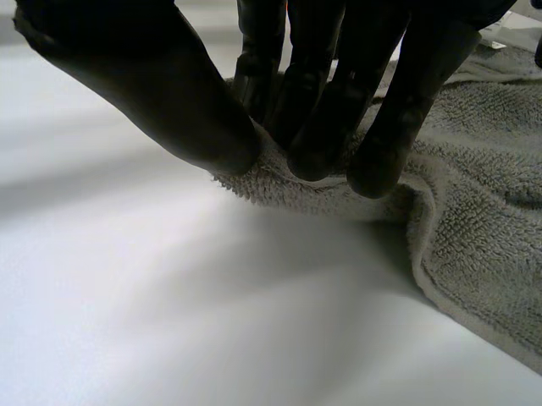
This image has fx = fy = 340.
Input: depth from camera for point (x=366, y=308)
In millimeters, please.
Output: That's 155 mm.
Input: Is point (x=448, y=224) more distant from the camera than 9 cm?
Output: Yes.
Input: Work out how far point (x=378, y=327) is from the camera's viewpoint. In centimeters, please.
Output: Point (x=378, y=327) sits about 15.0 cm away.
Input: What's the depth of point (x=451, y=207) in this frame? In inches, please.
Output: Roughly 6.2 in.
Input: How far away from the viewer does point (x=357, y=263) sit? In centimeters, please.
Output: It's roughly 16.8 cm from the lens.
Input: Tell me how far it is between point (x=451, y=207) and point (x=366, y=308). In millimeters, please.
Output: I'd say 62 mm.
